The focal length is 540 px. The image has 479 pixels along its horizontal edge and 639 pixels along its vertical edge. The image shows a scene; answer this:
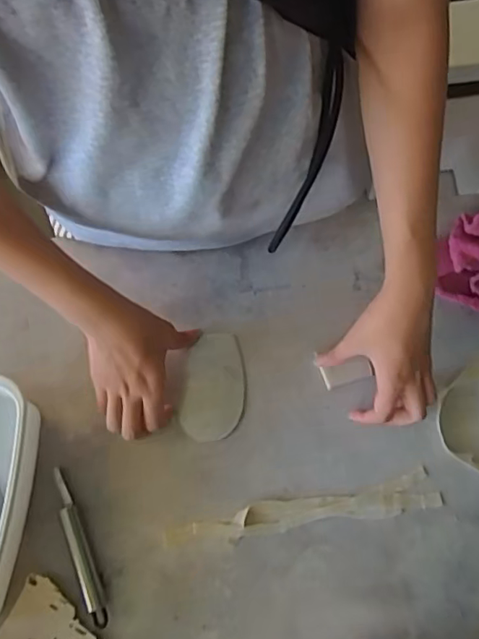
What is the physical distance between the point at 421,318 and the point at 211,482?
24.1cm

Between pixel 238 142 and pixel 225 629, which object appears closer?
pixel 238 142

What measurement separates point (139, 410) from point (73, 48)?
0.986ft

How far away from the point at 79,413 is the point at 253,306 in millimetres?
198

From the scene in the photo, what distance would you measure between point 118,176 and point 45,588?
0.364 metres

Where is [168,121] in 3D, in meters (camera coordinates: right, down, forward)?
(-0.042, -0.118, 0.320)

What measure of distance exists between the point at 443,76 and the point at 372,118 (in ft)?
0.173

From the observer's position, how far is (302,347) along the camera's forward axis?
0.523 m

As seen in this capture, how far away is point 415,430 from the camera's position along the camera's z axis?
0.494 metres

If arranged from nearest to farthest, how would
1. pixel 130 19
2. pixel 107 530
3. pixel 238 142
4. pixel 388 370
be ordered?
pixel 130 19
pixel 238 142
pixel 388 370
pixel 107 530

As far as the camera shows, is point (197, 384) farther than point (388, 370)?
Yes

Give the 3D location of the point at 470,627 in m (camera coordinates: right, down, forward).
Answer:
(0.197, 0.261, 0.455)

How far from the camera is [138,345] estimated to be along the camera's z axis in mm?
453

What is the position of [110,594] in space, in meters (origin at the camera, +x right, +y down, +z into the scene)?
(-0.111, 0.239, 0.477)

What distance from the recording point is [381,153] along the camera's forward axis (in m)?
0.390

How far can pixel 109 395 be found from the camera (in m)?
0.476

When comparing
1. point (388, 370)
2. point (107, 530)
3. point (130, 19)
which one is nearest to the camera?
point (130, 19)

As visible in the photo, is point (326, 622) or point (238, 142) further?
point (326, 622)

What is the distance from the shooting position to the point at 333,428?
0.505 m

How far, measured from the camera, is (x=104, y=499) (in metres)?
0.501

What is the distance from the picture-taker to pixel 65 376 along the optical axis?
0.534 m

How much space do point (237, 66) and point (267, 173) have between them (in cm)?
10.9

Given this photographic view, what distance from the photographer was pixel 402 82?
0.350m
